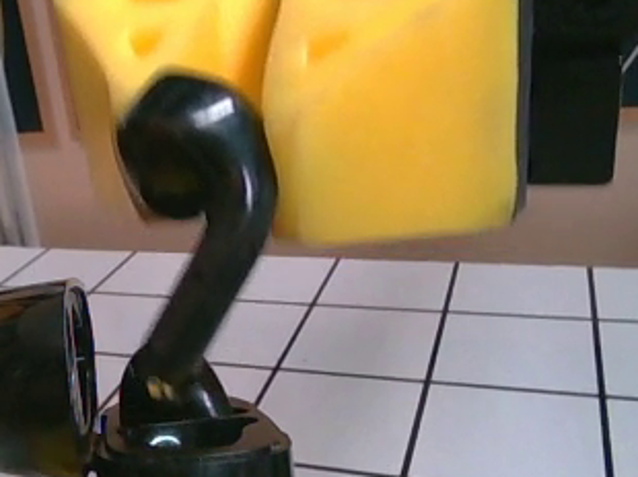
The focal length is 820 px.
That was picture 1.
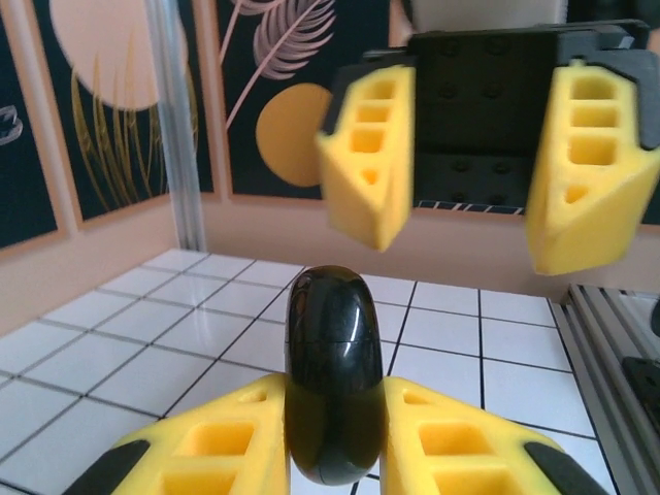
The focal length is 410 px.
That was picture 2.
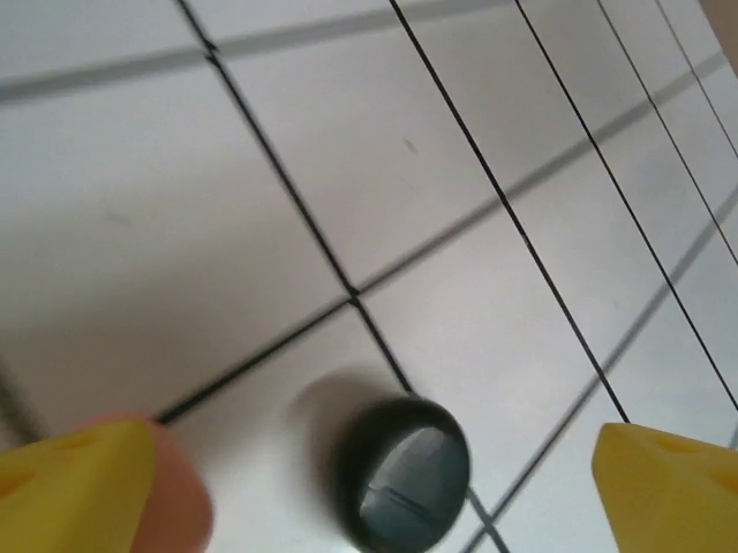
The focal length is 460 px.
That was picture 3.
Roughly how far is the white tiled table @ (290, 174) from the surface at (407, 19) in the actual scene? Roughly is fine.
112mm
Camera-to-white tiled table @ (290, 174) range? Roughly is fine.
166mm
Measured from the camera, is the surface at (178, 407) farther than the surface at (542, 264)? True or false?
false
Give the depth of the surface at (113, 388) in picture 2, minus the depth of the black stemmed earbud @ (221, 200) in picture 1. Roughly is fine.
361mm
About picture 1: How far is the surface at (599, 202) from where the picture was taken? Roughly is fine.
727mm
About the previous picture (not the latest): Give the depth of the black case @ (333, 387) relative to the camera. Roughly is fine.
74mm
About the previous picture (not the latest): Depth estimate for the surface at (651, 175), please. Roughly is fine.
98mm
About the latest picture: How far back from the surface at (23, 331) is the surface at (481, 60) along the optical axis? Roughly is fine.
123mm
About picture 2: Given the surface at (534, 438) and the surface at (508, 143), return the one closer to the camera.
the surface at (534, 438)
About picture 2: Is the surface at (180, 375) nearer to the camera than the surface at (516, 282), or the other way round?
the surface at (180, 375)
